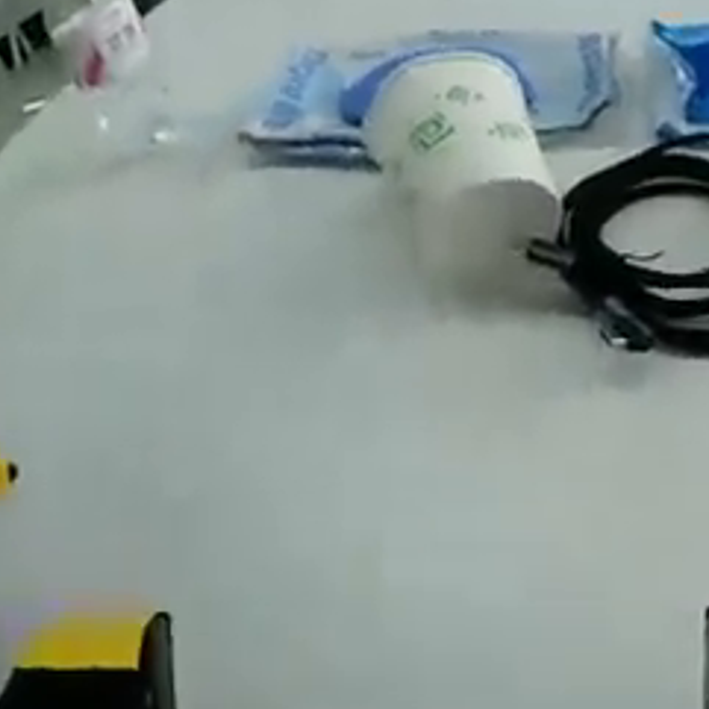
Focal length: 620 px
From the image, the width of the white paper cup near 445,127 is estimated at 5 centimeters.
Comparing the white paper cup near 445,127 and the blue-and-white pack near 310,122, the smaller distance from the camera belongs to the white paper cup.
